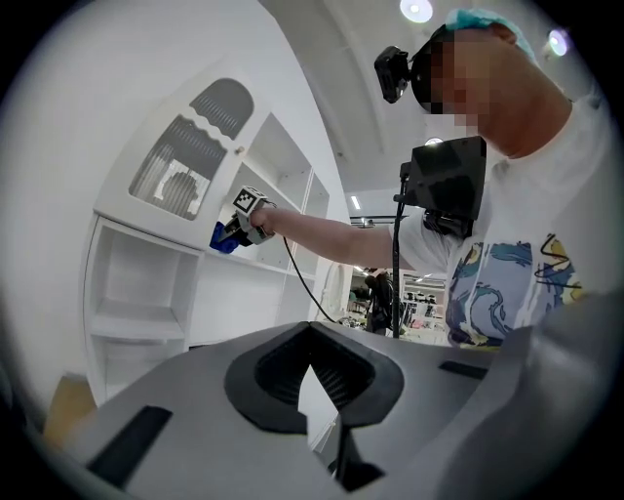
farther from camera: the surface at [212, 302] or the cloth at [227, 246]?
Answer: surface at [212, 302]
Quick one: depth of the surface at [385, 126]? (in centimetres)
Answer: 344.5
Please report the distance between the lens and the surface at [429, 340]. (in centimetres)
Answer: 330.2
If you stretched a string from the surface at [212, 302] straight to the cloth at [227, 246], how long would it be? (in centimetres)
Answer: 38.3
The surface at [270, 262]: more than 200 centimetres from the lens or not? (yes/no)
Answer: no
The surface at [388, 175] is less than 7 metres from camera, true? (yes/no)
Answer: yes
